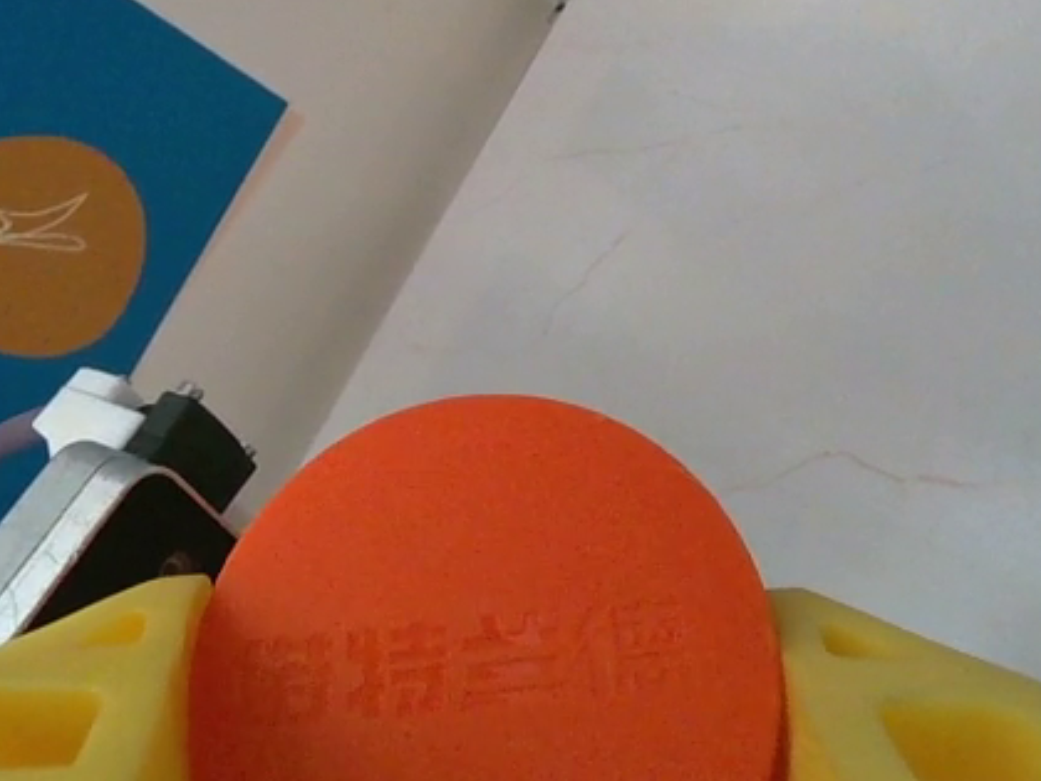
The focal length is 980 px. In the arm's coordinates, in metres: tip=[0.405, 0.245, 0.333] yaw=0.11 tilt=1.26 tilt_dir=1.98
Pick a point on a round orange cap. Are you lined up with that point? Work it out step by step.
Round orange cap: pixel (484, 655)
Spot straight below the gripper: (492, 643)
Gap right in the image ~ 0.013 m
Gap up in the image ~ -0.008 m
Image right, in the arm's axes = (cos(yaw), sin(yaw)) = (cos(0.11), sin(0.11)) = (0.994, 0.110)
Image up, in the arm's axes = (-sin(yaw), cos(yaw)) = (-0.110, 0.994)
Move = gap right * image right + gap up * image up = 0.013 * (0.994, 0.110) + (-0.008) * (-0.110, 0.994) = (0.014, -0.007) m
New position = tip + move = (0.405, 0.245) + (0.014, -0.007) = (0.419, 0.238) m
Distance to move = sqrt(0.014**2 + (-0.007)**2) = 0.016 m
Lined up (within 0.02 m)? 0.016 < 0.02, so yes
